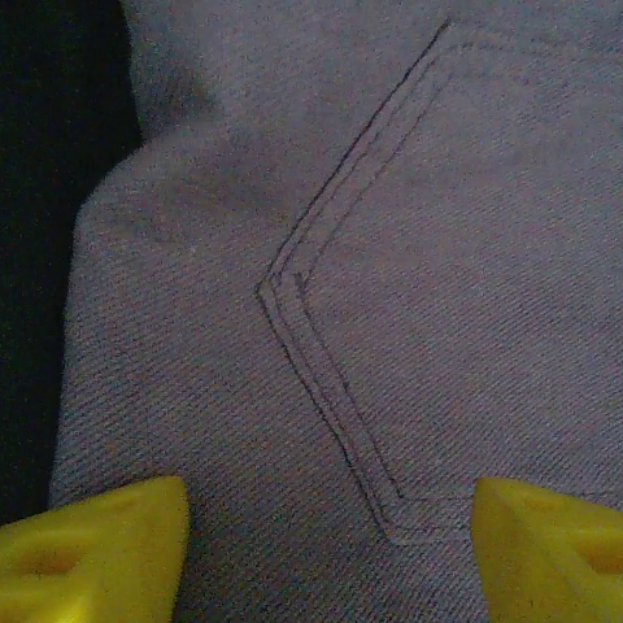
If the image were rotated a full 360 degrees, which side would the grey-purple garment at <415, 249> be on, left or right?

right

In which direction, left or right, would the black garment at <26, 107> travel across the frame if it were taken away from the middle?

left

